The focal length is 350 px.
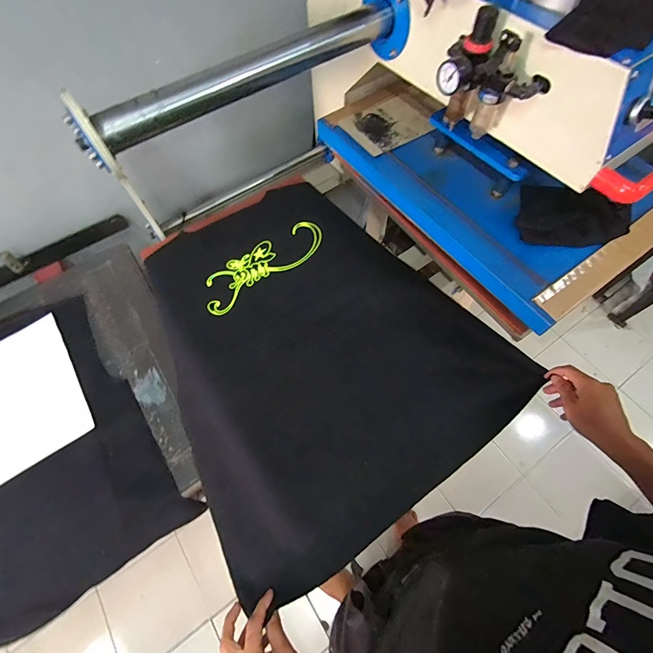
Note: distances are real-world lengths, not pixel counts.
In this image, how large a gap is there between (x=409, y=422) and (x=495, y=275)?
0.922ft

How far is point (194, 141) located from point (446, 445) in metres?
1.026

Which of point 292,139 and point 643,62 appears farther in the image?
point 292,139

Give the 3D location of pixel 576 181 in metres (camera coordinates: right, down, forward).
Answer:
(0.349, -0.202, 0.481)

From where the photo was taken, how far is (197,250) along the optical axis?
0.741 metres

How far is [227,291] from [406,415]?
41.1 cm

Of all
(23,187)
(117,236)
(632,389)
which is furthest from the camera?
(632,389)

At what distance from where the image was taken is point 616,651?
0.211 m

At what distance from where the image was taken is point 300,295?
0.676 metres

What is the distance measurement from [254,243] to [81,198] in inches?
18.78

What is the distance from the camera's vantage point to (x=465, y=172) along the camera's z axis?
663 mm

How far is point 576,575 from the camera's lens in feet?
0.911

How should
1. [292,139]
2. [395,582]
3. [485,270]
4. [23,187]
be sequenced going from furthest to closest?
[292,139] > [23,187] > [485,270] > [395,582]

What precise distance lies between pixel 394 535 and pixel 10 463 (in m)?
1.230

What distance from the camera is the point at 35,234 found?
832 millimetres

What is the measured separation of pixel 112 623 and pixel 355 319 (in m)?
1.524

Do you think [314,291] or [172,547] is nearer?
[314,291]

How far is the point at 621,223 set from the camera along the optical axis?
563 mm

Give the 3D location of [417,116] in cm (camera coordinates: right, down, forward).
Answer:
(19.6, -45.3, 74.3)

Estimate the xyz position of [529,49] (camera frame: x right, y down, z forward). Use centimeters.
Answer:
(26.1, -35.5, 44.2)

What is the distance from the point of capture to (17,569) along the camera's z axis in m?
0.623

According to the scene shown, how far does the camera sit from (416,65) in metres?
0.604
